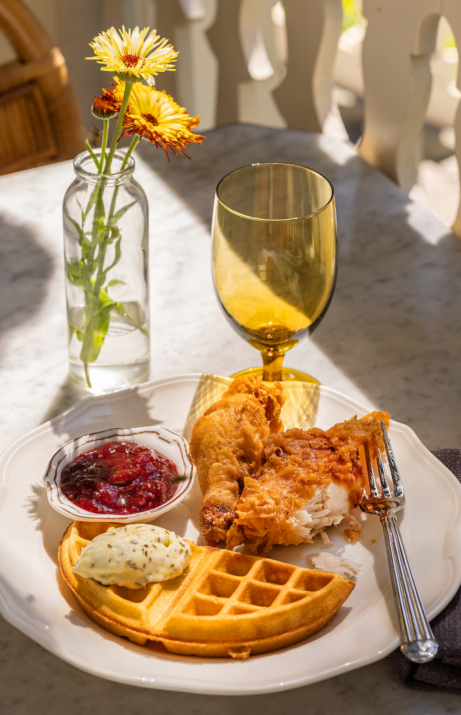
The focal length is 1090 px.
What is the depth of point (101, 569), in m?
0.606
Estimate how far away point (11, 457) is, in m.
0.694
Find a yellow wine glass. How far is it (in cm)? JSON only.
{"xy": [274, 257], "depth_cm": 70.8}
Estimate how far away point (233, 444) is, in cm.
68.4
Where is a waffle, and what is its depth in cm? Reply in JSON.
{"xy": [209, 600], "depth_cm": 60.3}
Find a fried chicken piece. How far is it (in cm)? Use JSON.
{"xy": [233, 448], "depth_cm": 68.3}
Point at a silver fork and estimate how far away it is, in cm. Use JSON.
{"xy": [399, 560], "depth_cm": 62.0}
